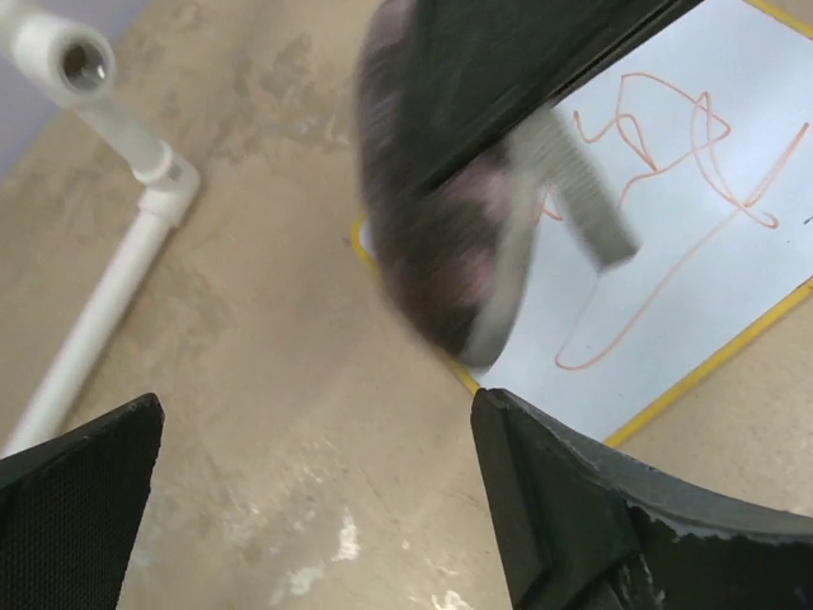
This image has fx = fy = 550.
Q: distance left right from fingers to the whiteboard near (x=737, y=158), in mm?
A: Right 235 mm
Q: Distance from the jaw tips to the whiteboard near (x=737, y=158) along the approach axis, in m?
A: 0.199 m
